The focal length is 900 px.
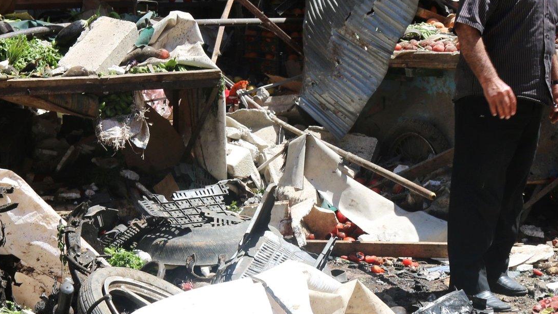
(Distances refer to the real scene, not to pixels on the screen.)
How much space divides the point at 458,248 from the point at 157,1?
4917mm

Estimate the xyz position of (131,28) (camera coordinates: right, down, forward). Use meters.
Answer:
(-1.00, -0.88, 6.13)

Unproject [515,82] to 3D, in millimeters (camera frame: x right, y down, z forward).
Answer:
(1147, -362, 4357)

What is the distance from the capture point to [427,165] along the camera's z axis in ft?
21.7

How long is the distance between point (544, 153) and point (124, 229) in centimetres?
308

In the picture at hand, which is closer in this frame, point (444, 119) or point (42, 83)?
point (42, 83)

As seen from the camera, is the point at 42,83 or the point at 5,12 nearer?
the point at 42,83

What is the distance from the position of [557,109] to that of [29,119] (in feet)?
12.7

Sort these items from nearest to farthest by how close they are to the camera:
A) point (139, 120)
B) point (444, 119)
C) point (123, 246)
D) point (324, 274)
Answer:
point (324, 274) < point (123, 246) < point (139, 120) < point (444, 119)

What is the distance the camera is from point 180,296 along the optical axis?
3337 mm

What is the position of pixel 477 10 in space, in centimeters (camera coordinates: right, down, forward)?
(94, -69, 425)

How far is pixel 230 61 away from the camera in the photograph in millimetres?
8616

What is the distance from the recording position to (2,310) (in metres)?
3.97

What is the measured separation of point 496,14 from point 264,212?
1.60 metres

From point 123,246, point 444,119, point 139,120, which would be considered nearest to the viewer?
point 123,246

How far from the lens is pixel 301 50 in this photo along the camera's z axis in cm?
784

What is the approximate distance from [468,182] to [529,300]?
2.74 feet

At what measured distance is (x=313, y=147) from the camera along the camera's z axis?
6.06 metres

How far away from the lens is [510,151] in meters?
4.45

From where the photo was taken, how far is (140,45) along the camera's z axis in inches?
246

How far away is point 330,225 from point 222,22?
230cm

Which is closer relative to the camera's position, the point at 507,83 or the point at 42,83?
the point at 507,83

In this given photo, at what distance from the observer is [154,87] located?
5.87 meters
